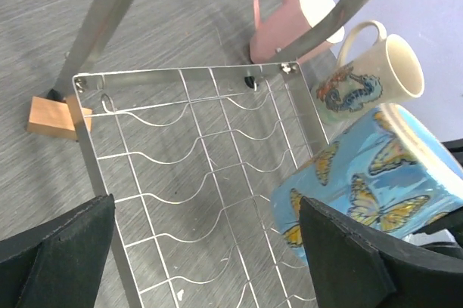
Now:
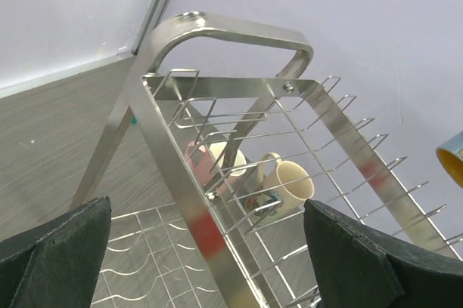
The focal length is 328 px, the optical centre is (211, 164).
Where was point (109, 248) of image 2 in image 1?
[136, 121]
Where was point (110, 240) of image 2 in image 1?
[137, 109]
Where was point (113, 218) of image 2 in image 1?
[142, 77]
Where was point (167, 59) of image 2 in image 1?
out of view
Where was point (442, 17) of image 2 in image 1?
out of view
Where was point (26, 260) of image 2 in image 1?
on the gripper
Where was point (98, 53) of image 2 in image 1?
out of view
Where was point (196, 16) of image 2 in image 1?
out of view
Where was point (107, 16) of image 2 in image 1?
out of view
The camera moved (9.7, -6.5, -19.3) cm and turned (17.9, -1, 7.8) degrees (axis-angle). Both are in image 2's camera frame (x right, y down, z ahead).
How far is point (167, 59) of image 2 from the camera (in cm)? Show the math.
In image 1: out of view, so can't triangulate
Depth by eye ≈ 87.9 cm
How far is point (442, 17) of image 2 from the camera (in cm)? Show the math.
In image 1: out of view, so can't triangulate
Depth by eye ≈ 54.8 cm
